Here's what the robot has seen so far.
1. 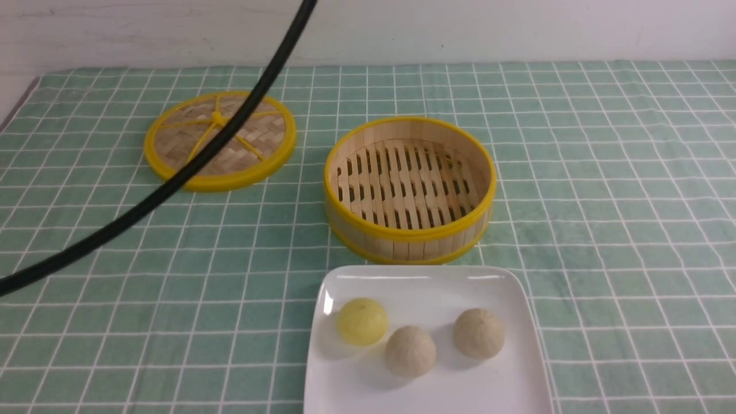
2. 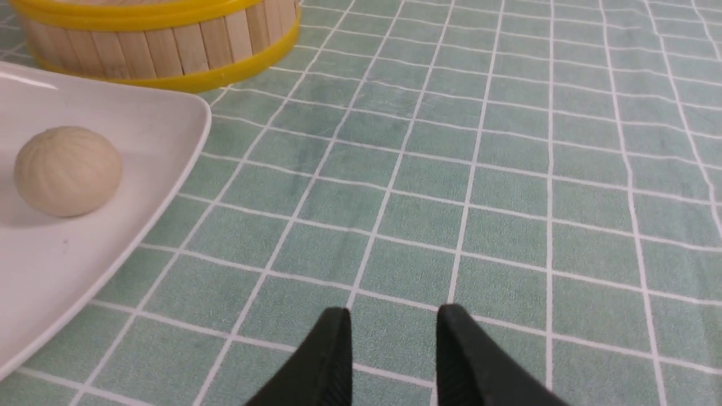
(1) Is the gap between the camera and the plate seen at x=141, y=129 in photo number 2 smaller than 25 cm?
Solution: No.
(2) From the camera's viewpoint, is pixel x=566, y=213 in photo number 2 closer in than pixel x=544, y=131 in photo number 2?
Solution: Yes.
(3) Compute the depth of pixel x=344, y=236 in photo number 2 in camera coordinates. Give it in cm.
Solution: 28.7 cm.
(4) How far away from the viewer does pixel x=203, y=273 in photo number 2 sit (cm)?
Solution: 26.6 cm.
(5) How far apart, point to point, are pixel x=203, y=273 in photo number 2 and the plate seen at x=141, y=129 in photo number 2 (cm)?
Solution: 13.0 cm.
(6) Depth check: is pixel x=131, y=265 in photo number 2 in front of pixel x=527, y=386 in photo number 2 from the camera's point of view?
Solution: No.
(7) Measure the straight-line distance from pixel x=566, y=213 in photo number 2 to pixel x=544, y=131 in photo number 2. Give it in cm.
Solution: 8.4 cm.
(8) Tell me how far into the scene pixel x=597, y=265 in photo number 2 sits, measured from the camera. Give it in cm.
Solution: 27.6 cm.
